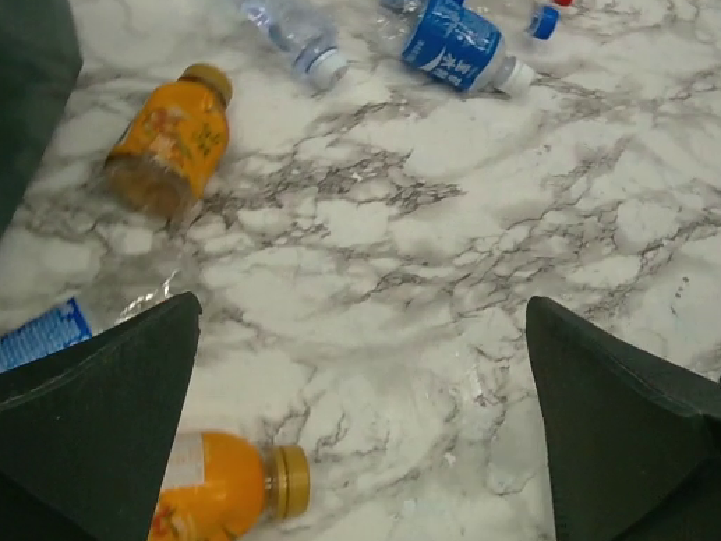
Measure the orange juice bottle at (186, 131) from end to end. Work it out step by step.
True size ≈ 12.1 cm
Opposite edges: (132, 207), (226, 77)
Size in pixels = √((226 − 132)² + (207 − 77)²) = 160 px
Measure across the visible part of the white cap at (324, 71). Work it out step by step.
True size ≈ 3.4 cm
Opposite edges: (312, 84), (341, 55)
Size in pixels = √((341 − 312)² + (84 − 55)²) = 41 px
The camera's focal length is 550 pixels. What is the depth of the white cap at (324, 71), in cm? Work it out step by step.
Distance = focal length × true size / size in pixels = 550 × 3.4 / 41 = 45.6 cm
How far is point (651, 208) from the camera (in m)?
0.499
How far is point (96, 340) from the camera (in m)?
0.108
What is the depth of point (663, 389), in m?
0.084
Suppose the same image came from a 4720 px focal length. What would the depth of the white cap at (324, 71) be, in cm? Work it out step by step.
Distance = focal length × true size / size in pixels = 4720 × 3.4 / 41 = 391.4 cm
